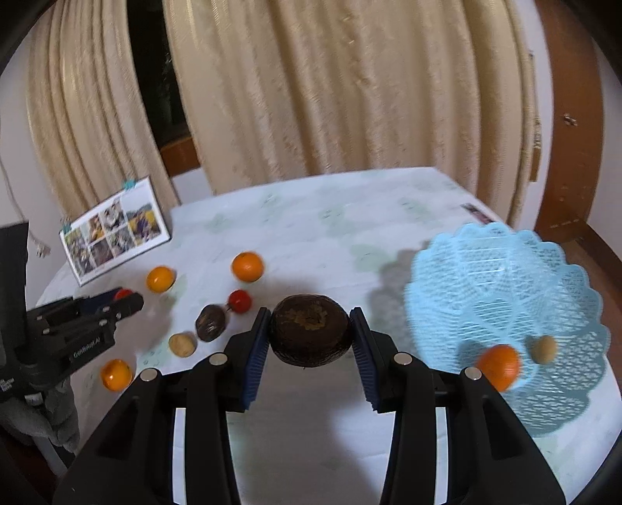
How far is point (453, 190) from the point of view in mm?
386

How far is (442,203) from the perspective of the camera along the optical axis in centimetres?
35.5

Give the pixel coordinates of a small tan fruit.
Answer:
(543,349)

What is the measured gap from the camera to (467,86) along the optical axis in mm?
474

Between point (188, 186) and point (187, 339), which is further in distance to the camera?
point (188, 186)

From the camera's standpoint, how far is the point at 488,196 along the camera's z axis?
27.05 inches

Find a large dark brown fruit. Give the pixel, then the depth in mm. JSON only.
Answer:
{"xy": [310, 335], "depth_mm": 103}

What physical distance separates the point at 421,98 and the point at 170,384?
2.716 feet

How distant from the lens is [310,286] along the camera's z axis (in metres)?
0.264

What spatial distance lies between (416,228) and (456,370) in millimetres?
213

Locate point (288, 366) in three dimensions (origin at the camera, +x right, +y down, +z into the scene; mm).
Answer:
(-17, 96, 190)

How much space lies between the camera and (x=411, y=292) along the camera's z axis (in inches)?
6.36

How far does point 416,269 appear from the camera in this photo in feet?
0.591

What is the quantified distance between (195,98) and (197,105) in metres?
0.021

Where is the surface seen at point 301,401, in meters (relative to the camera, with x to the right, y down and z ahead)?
(-0.005, 0.115, 0.162)

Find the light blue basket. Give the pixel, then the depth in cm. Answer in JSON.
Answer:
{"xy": [505, 288], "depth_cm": 18.9}

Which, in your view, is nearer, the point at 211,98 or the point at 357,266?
the point at 357,266

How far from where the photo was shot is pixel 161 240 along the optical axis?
0.423m

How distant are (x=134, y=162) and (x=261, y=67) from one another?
483 millimetres

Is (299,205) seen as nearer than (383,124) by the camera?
Yes
